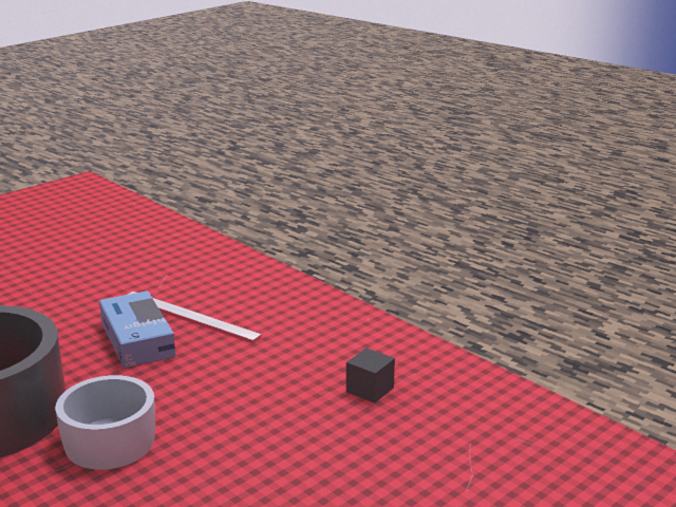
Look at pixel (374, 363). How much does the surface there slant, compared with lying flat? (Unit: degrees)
0 degrees
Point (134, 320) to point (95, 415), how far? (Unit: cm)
9.1 centimetres
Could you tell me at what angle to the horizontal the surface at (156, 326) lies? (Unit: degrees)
0 degrees
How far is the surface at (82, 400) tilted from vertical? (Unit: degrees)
2 degrees
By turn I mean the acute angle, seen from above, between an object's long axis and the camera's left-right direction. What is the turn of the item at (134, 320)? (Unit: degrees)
65 degrees
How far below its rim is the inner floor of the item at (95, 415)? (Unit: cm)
2.5 centimetres
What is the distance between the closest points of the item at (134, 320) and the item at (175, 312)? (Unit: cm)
0.6 centimetres
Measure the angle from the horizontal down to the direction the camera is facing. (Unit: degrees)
25 degrees
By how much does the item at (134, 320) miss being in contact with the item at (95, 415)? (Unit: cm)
5.2 centimetres
